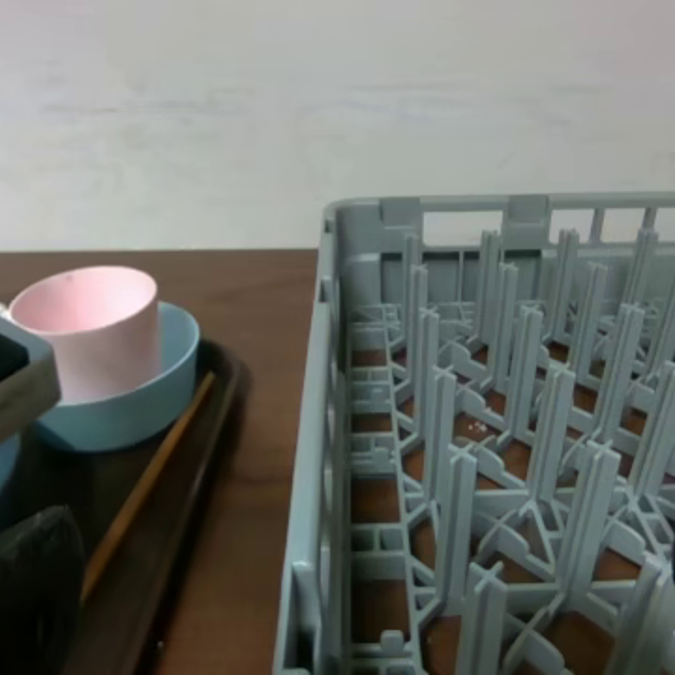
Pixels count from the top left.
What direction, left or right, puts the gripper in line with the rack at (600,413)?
right
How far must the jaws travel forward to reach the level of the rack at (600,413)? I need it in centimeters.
approximately 21.9 cm
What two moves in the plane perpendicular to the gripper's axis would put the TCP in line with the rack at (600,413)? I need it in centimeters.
right: 12.7 cm, then down: 10.9 cm
